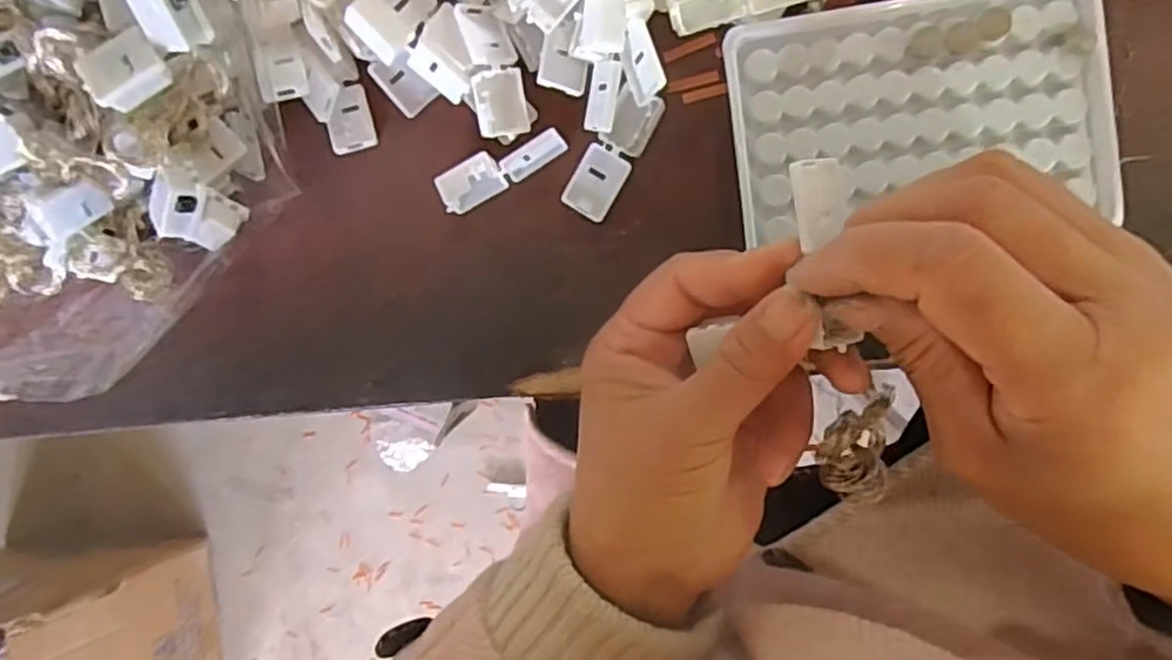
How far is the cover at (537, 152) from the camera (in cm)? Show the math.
Endpoints: (505, 174), (562, 137)
Physical size ≈ 2.8 cm
Size in the image = √((562 - 505)² + (174 - 137)²) = 68 px
Focal length ≈ 760 px
Distance = focal length · physical size / size in the image = 760 · 2.8 / 68 = 31.3 cm
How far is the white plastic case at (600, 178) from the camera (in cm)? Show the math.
Endpoints: (615, 151), (579, 213)
Physical size ≈ 3.0 cm
Size in the image = √((615 - 579)² + (213 - 151)²) = 72 px
Distance = focal length · physical size / size in the image = 760 · 3.0 / 72 = 31.7 cm
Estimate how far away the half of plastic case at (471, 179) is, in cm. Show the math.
Endpoints: (441, 200), (499, 167)
Physical size ≈ 2.8 cm
Size in the image = √((499 - 441)² + (200 - 167)²) = 67 px
Distance = focal length · physical size / size in the image = 760 · 2.8 / 67 = 31.8 cm
